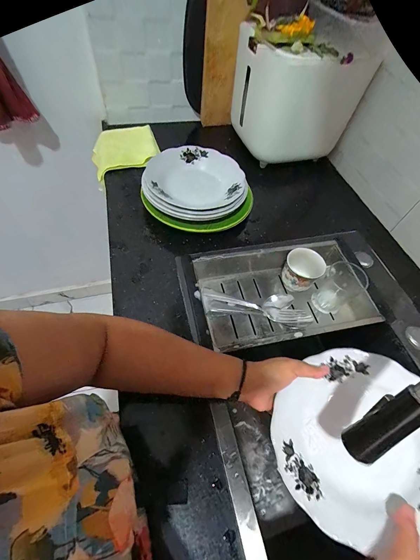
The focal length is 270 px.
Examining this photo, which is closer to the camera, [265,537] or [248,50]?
[265,537]

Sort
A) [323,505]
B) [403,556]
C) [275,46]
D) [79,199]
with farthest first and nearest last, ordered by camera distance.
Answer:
[79,199], [275,46], [323,505], [403,556]

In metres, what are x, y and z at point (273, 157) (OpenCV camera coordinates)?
(0.163, -0.314, 0.688)

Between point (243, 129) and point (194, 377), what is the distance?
614 millimetres

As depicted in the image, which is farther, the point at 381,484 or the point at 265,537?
the point at 265,537

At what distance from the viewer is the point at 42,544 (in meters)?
0.165

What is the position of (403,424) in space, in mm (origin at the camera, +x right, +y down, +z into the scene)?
(176, 132, 245)

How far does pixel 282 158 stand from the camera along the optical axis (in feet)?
2.281

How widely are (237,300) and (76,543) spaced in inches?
16.11

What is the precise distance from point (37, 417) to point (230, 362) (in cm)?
23.1

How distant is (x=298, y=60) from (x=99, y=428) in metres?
0.672

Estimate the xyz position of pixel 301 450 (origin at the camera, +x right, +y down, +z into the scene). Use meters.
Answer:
(0.119, 0.222, 0.351)

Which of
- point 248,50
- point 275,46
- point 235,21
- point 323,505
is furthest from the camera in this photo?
point 235,21

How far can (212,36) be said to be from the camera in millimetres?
644

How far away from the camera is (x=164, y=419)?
381mm

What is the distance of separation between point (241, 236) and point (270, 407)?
366 mm

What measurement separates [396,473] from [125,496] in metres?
0.317

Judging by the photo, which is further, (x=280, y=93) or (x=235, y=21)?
(x=235, y=21)

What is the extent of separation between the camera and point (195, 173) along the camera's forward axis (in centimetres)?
61.7

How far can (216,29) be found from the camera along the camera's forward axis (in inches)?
25.05

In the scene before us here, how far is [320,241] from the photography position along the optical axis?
1.960 ft

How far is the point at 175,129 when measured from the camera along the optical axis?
825 mm

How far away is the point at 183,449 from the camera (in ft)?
1.190
